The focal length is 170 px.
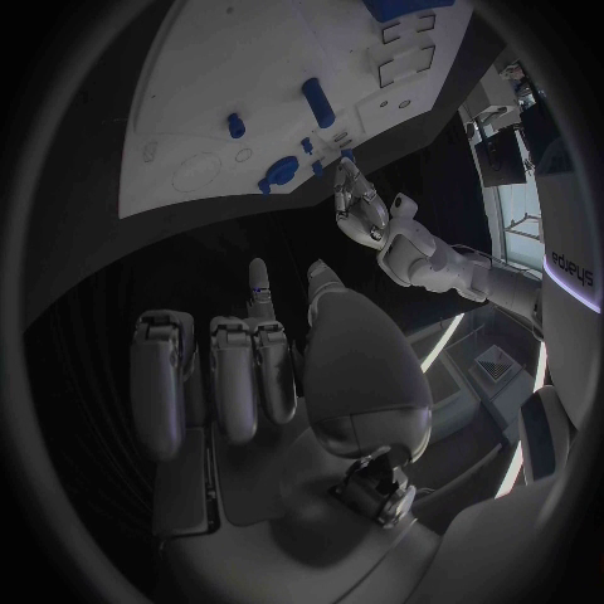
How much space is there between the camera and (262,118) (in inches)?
4.81

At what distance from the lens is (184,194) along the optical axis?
0.18 metres

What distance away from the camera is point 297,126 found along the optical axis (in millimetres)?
176

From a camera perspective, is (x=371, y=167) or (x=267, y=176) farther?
(x=371, y=167)

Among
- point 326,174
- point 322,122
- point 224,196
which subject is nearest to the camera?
point 322,122

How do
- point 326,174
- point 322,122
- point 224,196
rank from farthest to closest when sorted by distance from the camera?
point 326,174, point 224,196, point 322,122

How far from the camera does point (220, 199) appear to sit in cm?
25.9

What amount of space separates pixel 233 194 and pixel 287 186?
0.16 meters

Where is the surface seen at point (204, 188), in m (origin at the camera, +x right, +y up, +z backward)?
(-0.133, 0.128, -0.195)

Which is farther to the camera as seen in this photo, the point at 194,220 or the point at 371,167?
the point at 371,167

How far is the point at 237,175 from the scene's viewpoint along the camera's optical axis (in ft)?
0.71

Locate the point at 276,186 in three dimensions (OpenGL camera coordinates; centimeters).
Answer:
(-5.0, 20.6, -34.3)

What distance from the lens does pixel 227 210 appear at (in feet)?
1.05

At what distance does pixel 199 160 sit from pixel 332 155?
287mm

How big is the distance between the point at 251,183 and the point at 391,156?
0.54 metres

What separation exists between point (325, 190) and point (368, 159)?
20.8 centimetres

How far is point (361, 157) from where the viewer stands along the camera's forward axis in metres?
0.40

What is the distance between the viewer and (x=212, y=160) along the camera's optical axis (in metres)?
0.15

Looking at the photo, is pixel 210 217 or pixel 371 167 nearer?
pixel 210 217

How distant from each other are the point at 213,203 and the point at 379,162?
58.3 centimetres

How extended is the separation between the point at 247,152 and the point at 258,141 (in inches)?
1.45

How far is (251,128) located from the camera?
128 mm

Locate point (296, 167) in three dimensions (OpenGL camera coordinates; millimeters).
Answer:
(-4, 192, -266)
